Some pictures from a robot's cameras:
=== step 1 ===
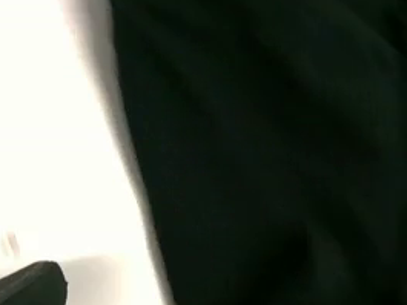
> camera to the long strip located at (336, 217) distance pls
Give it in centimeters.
27.1
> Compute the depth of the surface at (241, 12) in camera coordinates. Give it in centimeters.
26.3
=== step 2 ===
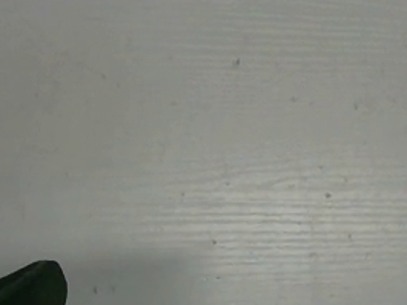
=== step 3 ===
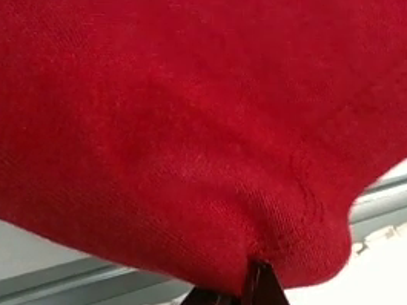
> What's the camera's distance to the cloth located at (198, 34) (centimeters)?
12.7
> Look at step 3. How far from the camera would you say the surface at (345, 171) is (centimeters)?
15.5
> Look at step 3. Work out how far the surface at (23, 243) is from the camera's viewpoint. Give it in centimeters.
14.2
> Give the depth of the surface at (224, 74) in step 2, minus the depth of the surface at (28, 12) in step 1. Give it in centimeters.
6.3
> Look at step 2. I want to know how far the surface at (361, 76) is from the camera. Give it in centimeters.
31.8
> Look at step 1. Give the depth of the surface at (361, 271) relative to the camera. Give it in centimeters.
27.2
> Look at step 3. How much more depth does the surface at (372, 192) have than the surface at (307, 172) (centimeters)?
3.1
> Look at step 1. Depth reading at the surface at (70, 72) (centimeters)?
24.3
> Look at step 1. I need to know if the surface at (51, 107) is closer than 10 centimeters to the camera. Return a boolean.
False
